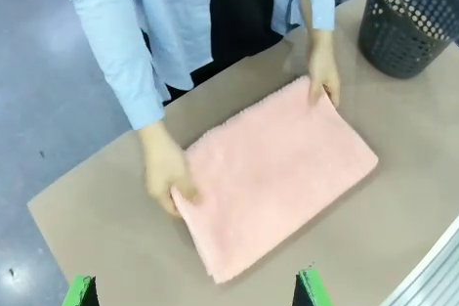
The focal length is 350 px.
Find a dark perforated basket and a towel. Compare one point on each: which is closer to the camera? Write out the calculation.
Dark perforated basket: at (416, 40), depth ≈ 59.8 cm
Towel: at (281, 159), depth ≈ 67.1 cm
Depths: 59.8 < 67.1
Closer to the camera: dark perforated basket
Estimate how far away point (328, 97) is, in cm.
69.5
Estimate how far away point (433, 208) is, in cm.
65.5
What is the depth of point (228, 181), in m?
0.659
